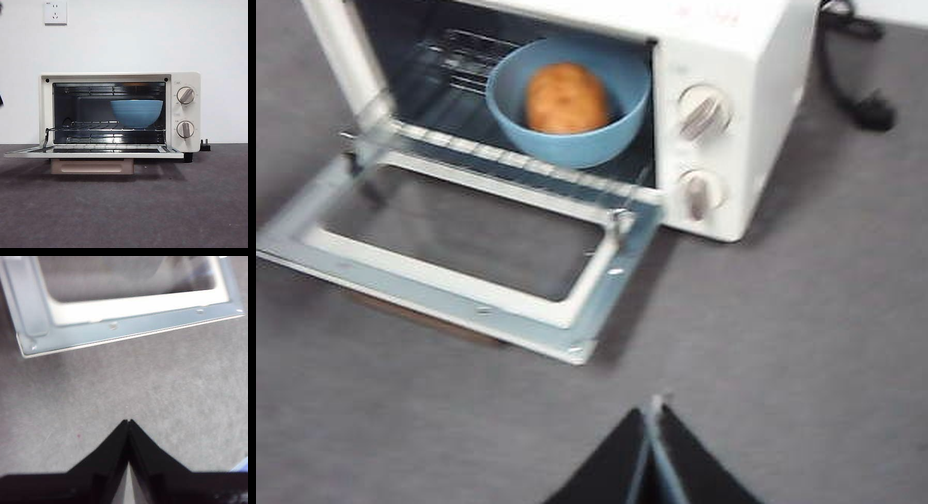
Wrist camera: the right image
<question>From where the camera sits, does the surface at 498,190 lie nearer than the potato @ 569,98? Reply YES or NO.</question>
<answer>NO</answer>
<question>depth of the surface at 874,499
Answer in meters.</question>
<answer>It's roughly 0.430 m from the lens.</answer>
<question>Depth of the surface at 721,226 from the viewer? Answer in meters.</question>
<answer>Close to 0.540 m.</answer>
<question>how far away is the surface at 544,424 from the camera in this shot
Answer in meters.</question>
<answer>0.491 m from the camera.</answer>
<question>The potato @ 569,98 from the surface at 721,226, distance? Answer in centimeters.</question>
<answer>My estimate is 15.3 cm.</answer>
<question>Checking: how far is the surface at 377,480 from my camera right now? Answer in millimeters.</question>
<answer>Roughly 475 mm from the viewpoint.</answer>
